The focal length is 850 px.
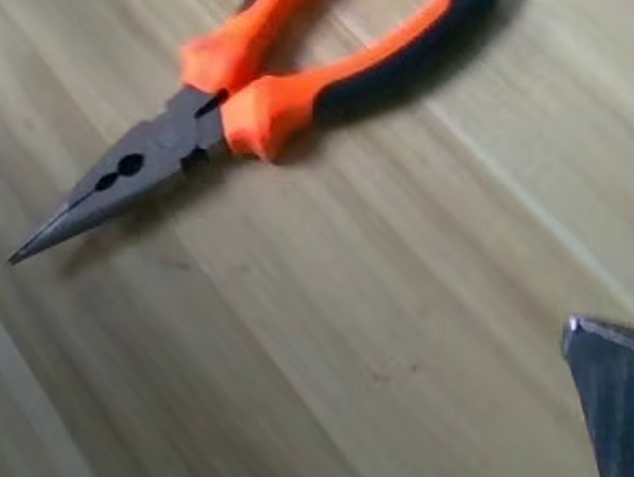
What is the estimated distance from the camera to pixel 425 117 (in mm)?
251

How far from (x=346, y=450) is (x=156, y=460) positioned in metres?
0.050

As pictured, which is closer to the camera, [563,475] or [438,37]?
[563,475]

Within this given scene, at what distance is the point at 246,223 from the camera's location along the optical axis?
0.804ft

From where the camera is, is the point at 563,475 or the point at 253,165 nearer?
the point at 563,475

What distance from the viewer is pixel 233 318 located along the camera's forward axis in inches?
9.24

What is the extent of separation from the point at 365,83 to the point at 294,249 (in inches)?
2.03

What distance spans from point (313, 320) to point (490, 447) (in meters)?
0.055

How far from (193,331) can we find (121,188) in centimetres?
4.6

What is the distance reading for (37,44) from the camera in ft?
0.909

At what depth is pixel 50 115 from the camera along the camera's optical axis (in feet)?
0.872

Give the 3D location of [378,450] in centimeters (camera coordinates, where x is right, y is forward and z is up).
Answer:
(1.5, 21.8, -5.4)

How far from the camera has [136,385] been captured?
0.755 feet

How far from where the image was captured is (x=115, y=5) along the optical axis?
0.917ft

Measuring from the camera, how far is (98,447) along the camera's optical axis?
0.225 m

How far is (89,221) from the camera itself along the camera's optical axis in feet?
0.790

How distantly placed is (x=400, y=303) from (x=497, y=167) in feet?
0.154

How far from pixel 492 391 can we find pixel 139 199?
0.110 metres

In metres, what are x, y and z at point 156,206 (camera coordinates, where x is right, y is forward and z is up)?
(-0.048, 0.250, 0.010)

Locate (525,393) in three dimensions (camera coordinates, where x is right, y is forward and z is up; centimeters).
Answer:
(5.1, 22.0, -3.9)
